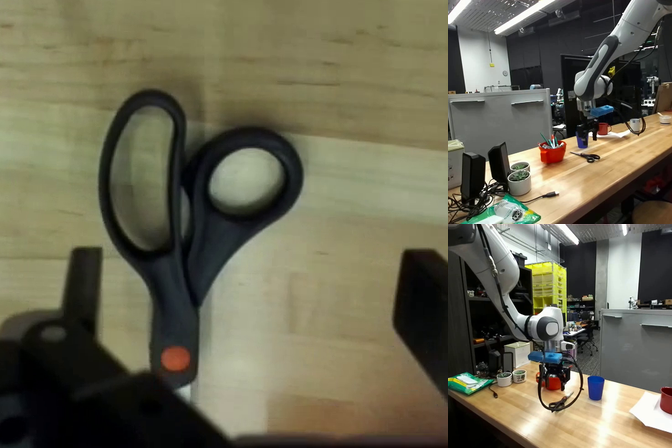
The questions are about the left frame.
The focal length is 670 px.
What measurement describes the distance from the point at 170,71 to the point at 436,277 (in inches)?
4.91

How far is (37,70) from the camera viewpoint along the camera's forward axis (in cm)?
23.4

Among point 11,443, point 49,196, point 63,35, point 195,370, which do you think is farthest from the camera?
point 195,370

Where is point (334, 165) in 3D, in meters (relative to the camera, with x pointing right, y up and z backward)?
(0.040, 0.022, -0.256)

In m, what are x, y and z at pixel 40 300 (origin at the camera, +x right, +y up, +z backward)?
(-0.074, -0.031, -0.265)

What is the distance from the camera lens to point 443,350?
0.153 m

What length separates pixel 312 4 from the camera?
9.24 inches

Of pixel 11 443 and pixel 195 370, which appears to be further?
pixel 195 370

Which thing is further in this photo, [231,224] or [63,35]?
[231,224]

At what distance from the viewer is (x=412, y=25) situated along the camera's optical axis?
9.46 inches

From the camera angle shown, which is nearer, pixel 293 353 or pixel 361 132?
pixel 361 132

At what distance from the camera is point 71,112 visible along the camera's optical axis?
240 mm

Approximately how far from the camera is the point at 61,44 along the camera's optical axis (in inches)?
9.11

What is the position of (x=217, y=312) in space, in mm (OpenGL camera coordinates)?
(-3, -36, -273)

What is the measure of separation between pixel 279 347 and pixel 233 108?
10.1 cm

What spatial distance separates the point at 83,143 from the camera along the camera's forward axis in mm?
245

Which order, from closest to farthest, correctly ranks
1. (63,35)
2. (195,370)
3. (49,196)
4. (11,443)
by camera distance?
(11,443), (63,35), (49,196), (195,370)

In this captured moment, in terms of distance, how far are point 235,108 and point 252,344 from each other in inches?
3.84

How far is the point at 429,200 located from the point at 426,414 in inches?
3.73

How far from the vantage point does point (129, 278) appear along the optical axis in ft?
0.868

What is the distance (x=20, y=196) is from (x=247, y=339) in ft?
0.355

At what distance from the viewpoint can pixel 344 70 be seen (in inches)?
9.59

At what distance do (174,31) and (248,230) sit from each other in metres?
0.077
